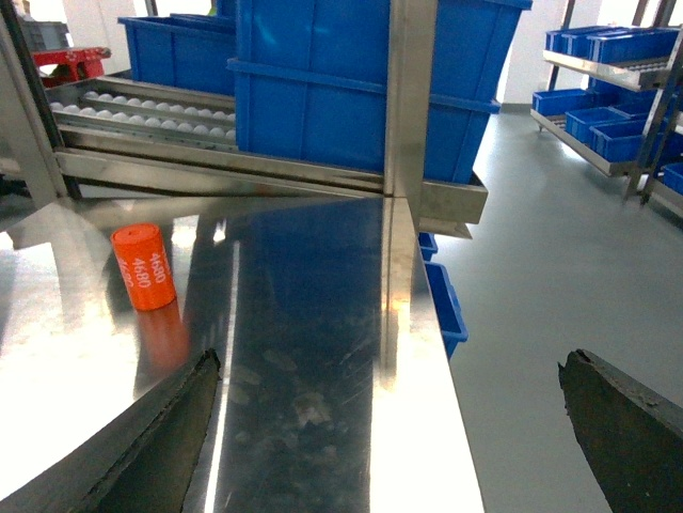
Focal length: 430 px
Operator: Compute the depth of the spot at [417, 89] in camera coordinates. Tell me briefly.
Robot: Approximately 65.4 cm.
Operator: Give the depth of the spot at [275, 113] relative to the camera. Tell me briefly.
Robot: Approximately 78.3 cm.
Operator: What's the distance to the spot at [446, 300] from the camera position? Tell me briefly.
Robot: Close to 119.7 cm.
